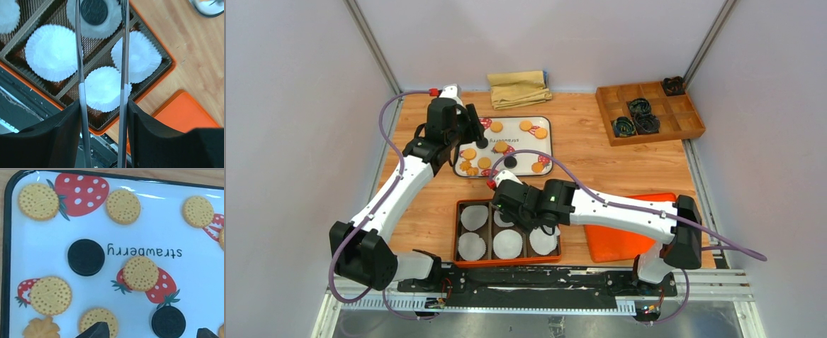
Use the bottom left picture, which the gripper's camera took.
Input: How far away does the strawberry tray located at column 66, row 222 sit from the point where this was shot?
Output: In camera coordinates, the strawberry tray located at column 66, row 222 has a depth of 36.5 cm.
Input: In this picture, how far from the camera is the cookies located at column 140, row 273?
Output: The cookies located at column 140, row 273 appears at a camera distance of 37.3 cm.
Input: How wide does the cookies located at column 140, row 273 measure?
Output: A gripper closing on the cookies located at column 140, row 273 needs an opening of about 4.7 cm.
